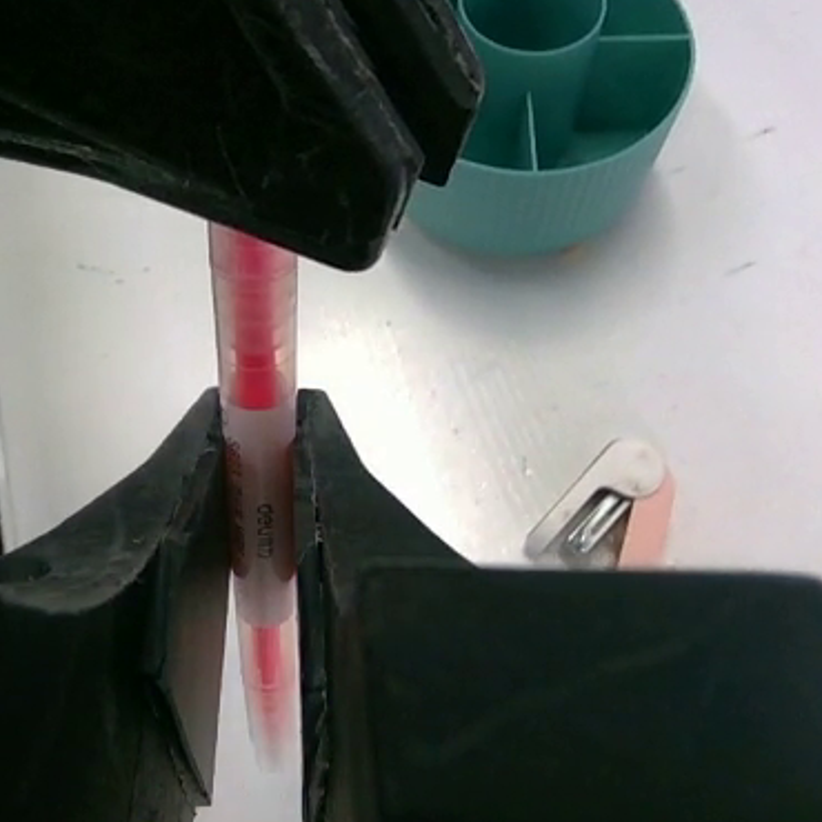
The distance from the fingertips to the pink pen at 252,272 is 2 in.
